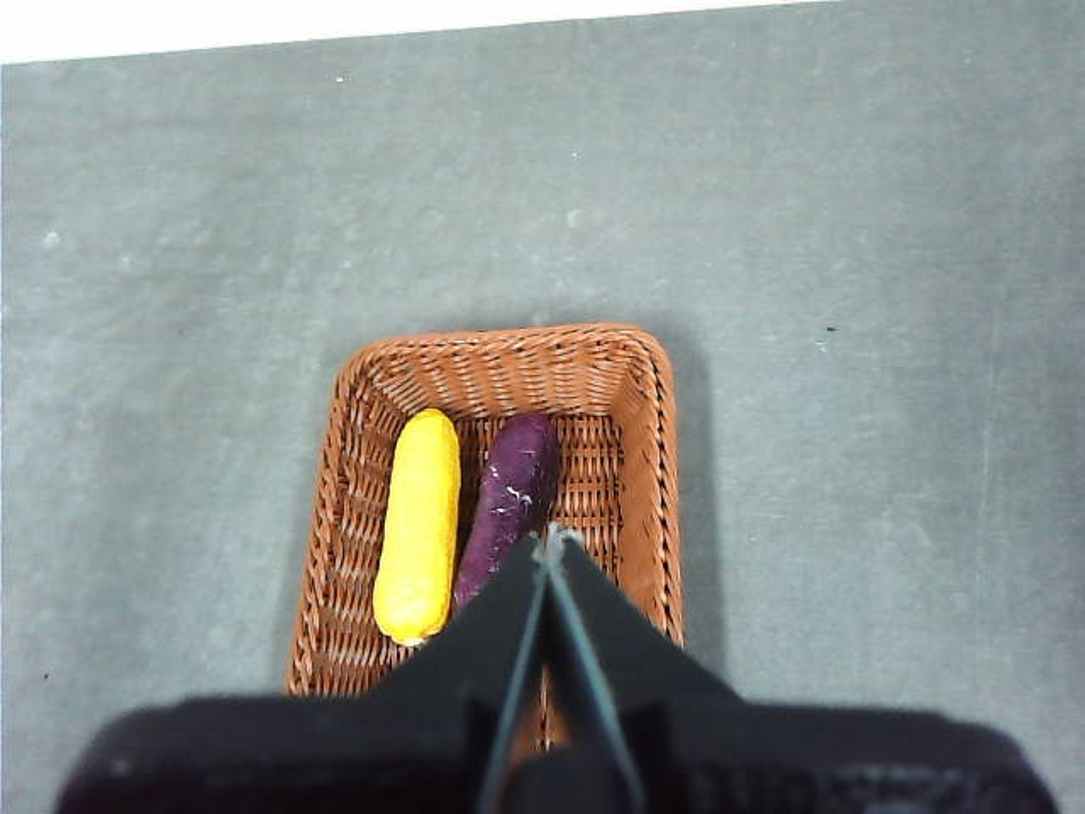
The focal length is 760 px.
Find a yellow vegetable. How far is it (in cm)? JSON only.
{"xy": [412, 592], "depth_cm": 39.2}
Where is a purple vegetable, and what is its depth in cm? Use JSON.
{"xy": [517, 490], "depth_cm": 40.5}
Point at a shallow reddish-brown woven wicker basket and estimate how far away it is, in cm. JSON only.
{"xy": [600, 377], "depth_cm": 44.3}
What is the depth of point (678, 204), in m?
0.53
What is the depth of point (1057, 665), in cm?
38.8
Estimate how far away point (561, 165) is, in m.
0.56
